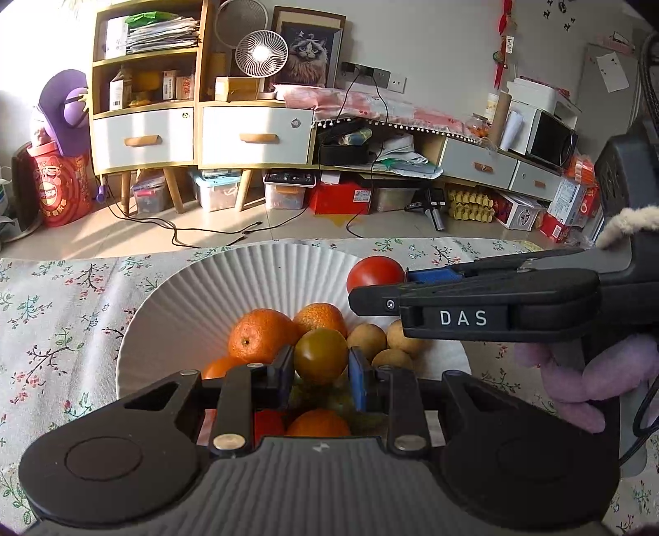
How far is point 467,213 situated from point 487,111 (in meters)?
0.56

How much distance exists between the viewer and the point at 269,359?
0.17 m

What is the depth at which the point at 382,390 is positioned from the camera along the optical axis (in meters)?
0.10

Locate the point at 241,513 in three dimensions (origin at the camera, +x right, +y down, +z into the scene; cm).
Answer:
(-1.3, 3.9, 4.0)

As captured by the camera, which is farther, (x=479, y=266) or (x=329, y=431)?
(x=479, y=266)

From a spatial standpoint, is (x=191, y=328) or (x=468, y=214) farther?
(x=468, y=214)

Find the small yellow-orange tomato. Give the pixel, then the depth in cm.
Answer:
[320,357], 13.7 cm

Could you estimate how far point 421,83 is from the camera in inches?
44.93

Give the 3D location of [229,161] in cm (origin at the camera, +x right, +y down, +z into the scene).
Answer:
(-30.3, -40.3, 93.6)

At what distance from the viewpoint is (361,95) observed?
97.1 centimetres

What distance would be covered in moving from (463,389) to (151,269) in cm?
27.4

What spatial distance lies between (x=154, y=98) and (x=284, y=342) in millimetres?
1108

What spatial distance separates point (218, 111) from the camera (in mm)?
814

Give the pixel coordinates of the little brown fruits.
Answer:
(367, 340)

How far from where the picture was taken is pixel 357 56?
102.3 cm

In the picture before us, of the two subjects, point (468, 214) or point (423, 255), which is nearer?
point (423, 255)

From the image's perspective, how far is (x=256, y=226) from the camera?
102.4cm

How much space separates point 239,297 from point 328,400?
0.11 m

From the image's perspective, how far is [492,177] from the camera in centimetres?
120.7

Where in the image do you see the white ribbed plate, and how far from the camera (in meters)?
(214, 280), 0.214 meters
